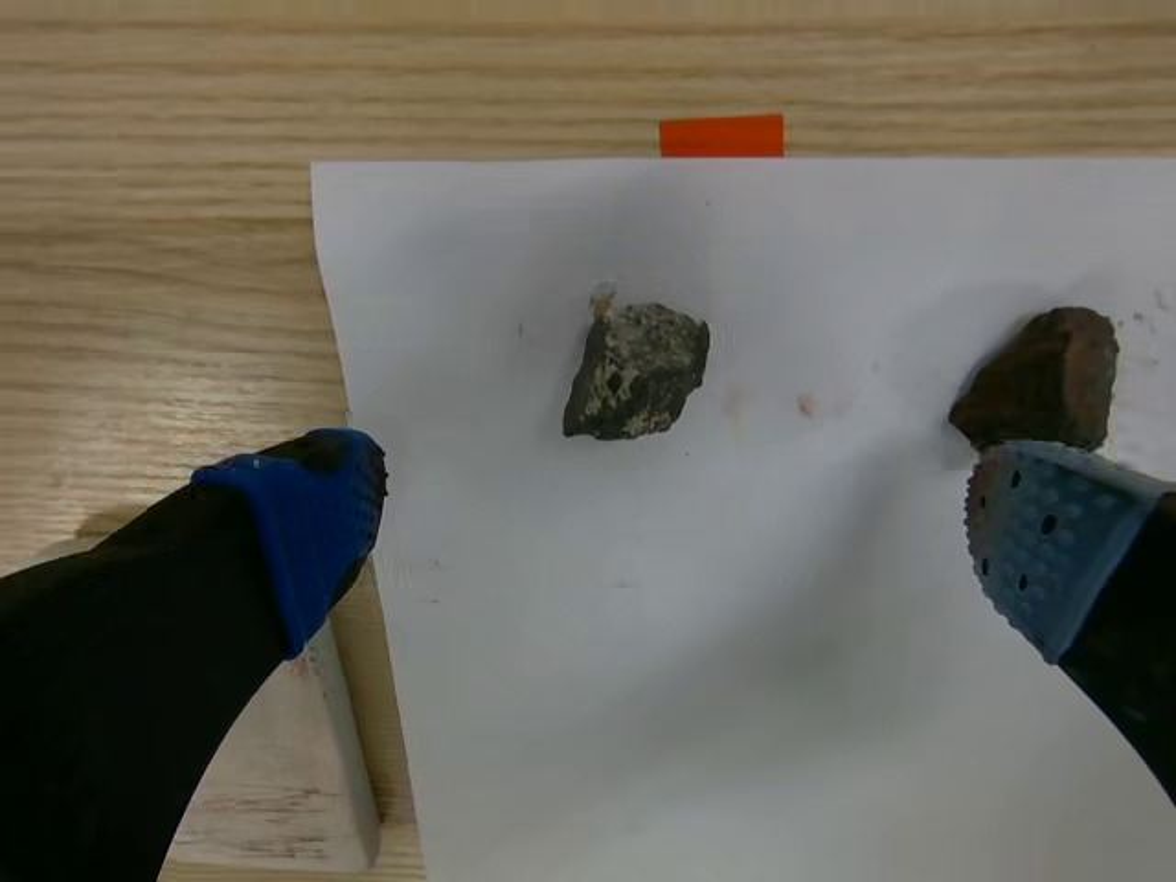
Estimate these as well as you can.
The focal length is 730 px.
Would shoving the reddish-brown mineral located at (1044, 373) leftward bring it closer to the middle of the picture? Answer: yes
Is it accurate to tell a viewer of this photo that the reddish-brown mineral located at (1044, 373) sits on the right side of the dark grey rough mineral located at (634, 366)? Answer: yes
